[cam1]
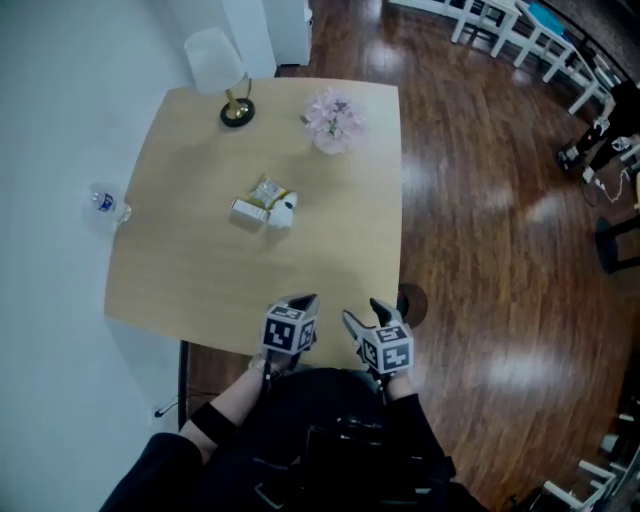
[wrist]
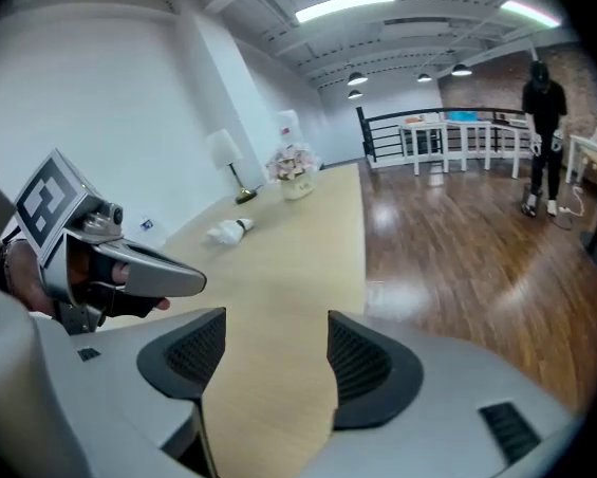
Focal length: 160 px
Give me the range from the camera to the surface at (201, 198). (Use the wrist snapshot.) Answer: ~98.1 cm.
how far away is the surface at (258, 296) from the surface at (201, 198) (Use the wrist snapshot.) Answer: ~102.6 cm.
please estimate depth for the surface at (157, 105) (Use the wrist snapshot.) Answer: ~60.4 cm.
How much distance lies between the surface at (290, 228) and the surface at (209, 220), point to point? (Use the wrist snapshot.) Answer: ~54.6 cm.
